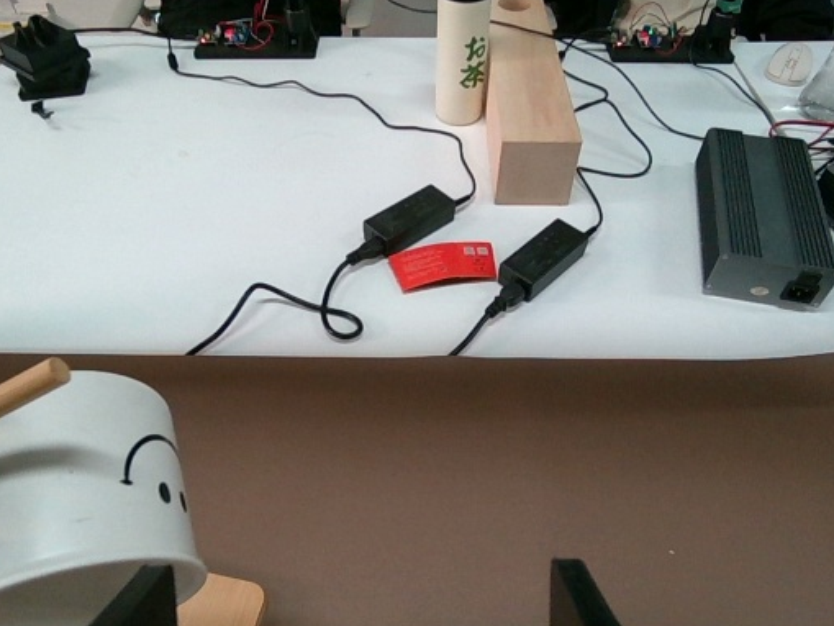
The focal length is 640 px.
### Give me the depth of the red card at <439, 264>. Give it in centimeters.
~71.2 centimeters

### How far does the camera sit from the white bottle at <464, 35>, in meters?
~0.815 meters

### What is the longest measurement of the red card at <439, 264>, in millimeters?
~116 millimeters

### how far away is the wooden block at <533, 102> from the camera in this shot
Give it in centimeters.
~78.0 centimeters

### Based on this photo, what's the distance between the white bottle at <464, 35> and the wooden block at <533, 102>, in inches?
~5.3 inches

